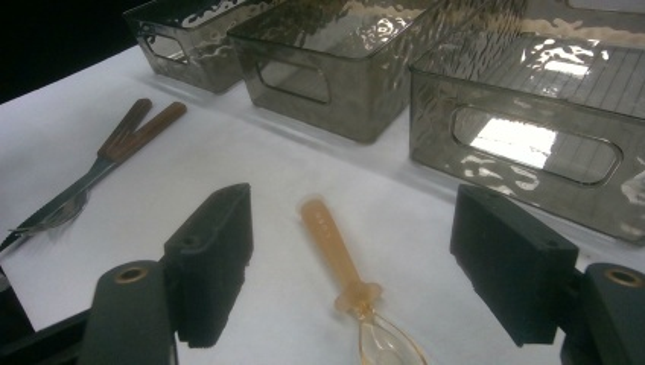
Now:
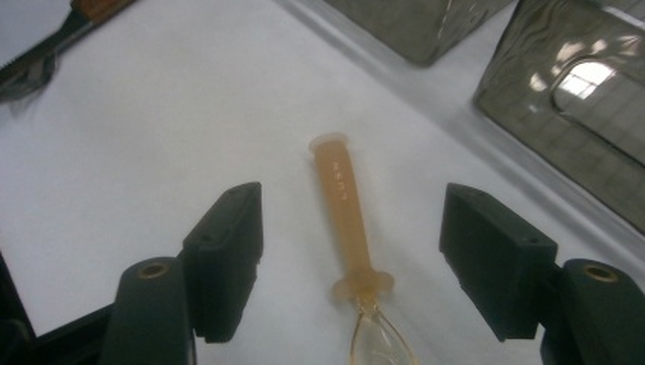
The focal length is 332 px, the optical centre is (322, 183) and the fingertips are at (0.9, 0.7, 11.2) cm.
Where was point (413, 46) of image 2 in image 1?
[358, 132]
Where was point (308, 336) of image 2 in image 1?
[319, 349]
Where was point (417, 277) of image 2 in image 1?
[401, 284]
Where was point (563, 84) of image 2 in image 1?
[456, 126]
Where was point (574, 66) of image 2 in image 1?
[458, 114]
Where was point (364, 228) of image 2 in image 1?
[349, 255]
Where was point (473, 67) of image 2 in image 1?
[404, 137]
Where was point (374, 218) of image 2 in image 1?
[356, 250]
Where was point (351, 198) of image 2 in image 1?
[335, 235]
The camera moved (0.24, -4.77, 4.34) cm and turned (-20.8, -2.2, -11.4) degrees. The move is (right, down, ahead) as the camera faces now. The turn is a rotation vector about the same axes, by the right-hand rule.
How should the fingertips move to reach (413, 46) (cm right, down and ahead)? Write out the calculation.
Same point in image 1: (358, 132)
Lens distortion: small
Without the rotation = (358, 132) rotated by (20.8, 2.2, 11.4) degrees = (400, 6)
Parallax in y = 6 - 46 = -40 px
Pixels from centre = 6 - 183 = -177 px
Depth = (focal length · move down - pixels from centre · move ahead) / parallax = (332 · (-4.77) - (-177) · 4.34) / (-40) = (-1583.64 - (-768.18)) / (-40) = -815.46 / (-40) = 20.4 cm
Right of the camera = (x - centre x) · depth / focal length = (413 - 322) · 20.4 / 332 = 5.6 cm
Down from the camera = (y - centre y) · depth / focal length = (46 - 183) · 20.4 / 332 = -8.4 cm
From the fingertips = (right, down, depth) - fingertips = (5.6, -8.4, 20.4) - (0.9, 0.7, 11.2) = (4.7, -9.1, 9.2) cm
If I closed now, would that point be between the fingertips? no
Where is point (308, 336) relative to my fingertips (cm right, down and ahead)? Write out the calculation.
Same point in image 1: (319, 349)
Lens distortion: small
Without the rotation = (319, 349) rotated by (20.8, 2.2, 11.4) degrees = (313, 215)
Parallax in y = 215 - 336 = -121 px
Pixels from centre = 215 - 183 = 32 px
Depth = (focal length · move down - pixels from centre · move ahead) / parallax = (332 · (-4.77) - 32 · 4.34) / (-121) = (-1583.64 - 138.88) / (-121) = -1722.52 / (-121) = 14.2 cm
Right of the camera = (x - centre x) · depth / focal length = (308 - 322) · 14.2 / 332 = -0.6 cm
Down from the camera = (y - centre y) · depth / focal length = (336 - 183) · 14.2 / 332 = 6.5 cm
From the fingertips = (right, down, depth) - fingertips = (-0.6, 6.5, 14.2) - (0.9, 0.7, 11.2) = (-1.5, 5.8, 3.0) cm
If I closed now, would that point be between the fingertips? no
